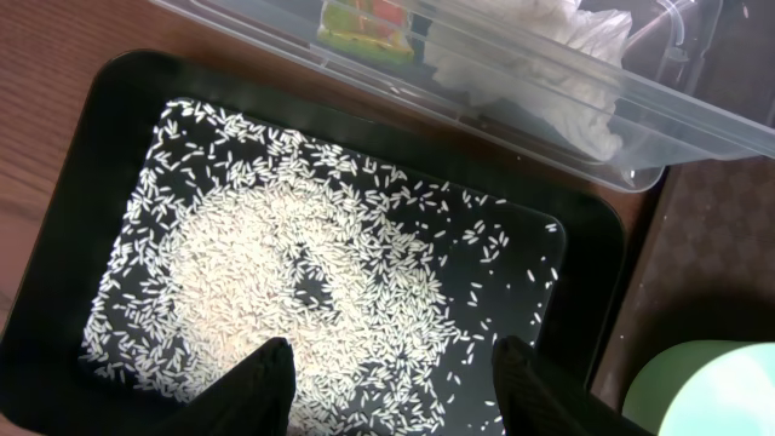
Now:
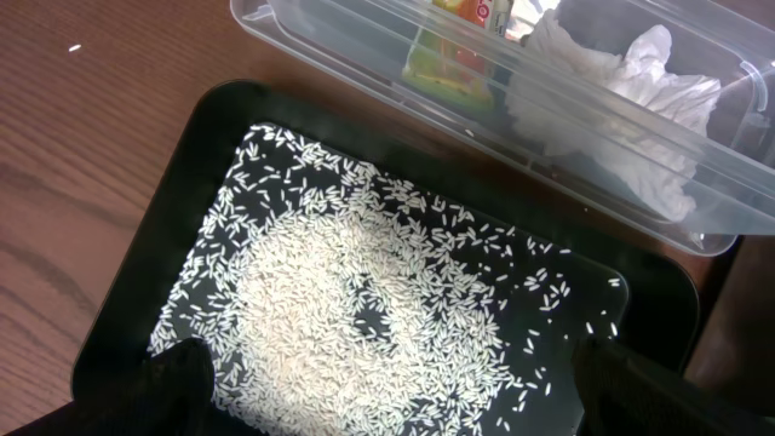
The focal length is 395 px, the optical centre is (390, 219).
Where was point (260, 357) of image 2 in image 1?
[202, 339]
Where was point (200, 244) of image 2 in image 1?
[126, 230]
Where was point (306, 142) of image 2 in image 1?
[228, 114]
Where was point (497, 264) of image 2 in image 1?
[434, 221]
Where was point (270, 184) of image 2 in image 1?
[194, 161]
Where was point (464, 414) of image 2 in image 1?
[414, 373]
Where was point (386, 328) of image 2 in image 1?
[328, 296]
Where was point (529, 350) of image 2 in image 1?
[473, 303]
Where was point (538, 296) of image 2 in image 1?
[477, 248]
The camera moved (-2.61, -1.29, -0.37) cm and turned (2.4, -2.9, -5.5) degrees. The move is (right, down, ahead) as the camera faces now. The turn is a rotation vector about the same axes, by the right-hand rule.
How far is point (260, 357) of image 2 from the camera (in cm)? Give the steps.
In image 1: (202, 339)
Lens distortion: small
Corrected for the turn = (202, 339) rotated by (-2.4, 2.9, 5.5) degrees = (213, 337)
Disparity in x = 213 - 260 = -47 px
Pixels from centre = 213 - 390 = -177 px
Depth = (focal length · move right - pixels from centre · move ahead) / disparity = (395 · (-2.61) - (-177) · (-0.37)) / (-47) = (-1030.95 - 65.49) / (-47) = -1096.44 / (-47) = 23.3 cm
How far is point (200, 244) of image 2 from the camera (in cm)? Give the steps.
In image 1: (126, 230)
Lens distortion: small
Corrected for the turn = (126, 230) rotated by (-2.4, 2.9, 5.5) degrees = (153, 222)
Disparity in x = 153 - 200 = -47 px
Pixels from centre = 153 - 390 = -237 px
Depth = (focal length · move right - pixels from centre · move ahead) / disparity = (395 · (-2.61) - (-237) · (-0.37)) / (-47) = (-1030.95 - 87.69) / (-47) = -1118.64 / (-47) = 23.8 cm
